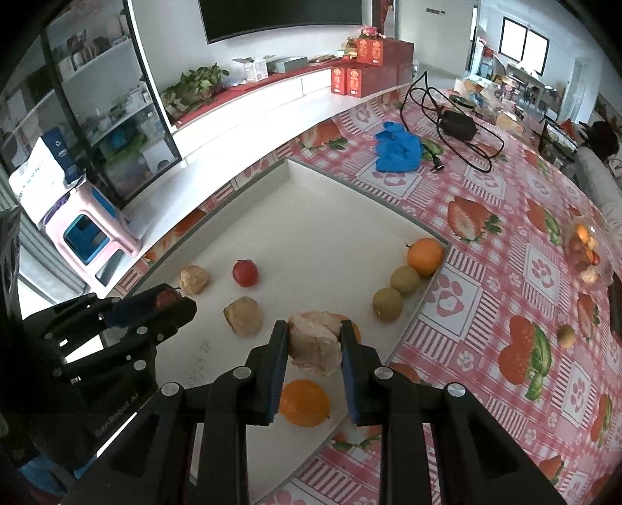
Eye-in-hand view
Question: If I'm looking through this camera, how far away is the orange seen at column 304, row 402?
(1) 13.7 cm
(2) 9.1 cm
Answer: 1

Question: Does the camera see the point at column 431, row 159 from a shorter distance than the pale papery husked fruit seen at column 315, row 344?
(1) No
(2) Yes
Answer: 1

Question: distance camera the point at column 374, row 409
(1) 14.3 cm
(2) 6.5 cm
Answer: 2

Question: Can you tell if the point at column 397, row 139 is closer to the camera than the point at column 345, row 361?
(1) Yes
(2) No
Answer: 2

Question: the depth at the point at column 357, row 103?
(1) 79.3 cm
(2) 169.7 cm
Answer: 2

Question: The point at column 280, row 110: more than 300 cm from the lens or not?
(1) No
(2) Yes
Answer: 1

Question: The orange seen at column 304, row 402 is how far from the pale papery husked fruit seen at column 315, row 344?
(1) 6.4 cm
(2) 3.3 cm
Answer: 1

